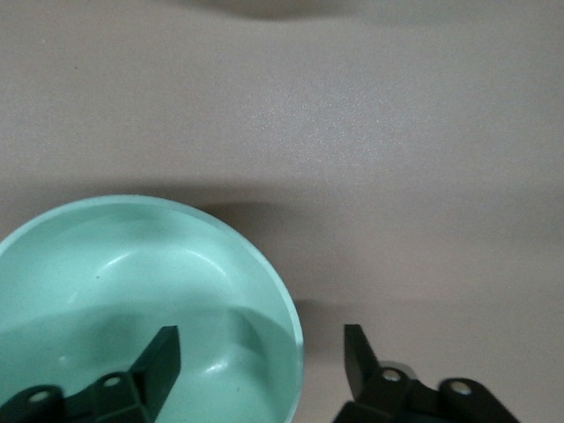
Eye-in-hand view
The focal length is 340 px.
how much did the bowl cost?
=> Can't tell from the photo.
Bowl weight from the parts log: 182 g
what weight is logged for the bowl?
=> 182 g
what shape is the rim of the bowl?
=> The rim is round, though part of it is cut off by the frame.
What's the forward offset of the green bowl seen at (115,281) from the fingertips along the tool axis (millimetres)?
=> The forward distance from the fingertips along the gripper's axis to the green bowl seen at (115,281) is 10 millimeters.
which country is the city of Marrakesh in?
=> Marrakesh is in Morocco.
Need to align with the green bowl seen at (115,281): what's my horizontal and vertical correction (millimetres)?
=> To point right at the green bowl seen at (115,281), I need to shift 74 millimeters left and 24 millimeters up.
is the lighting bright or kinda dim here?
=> It's fairly dim, with soft shadows on the surface.
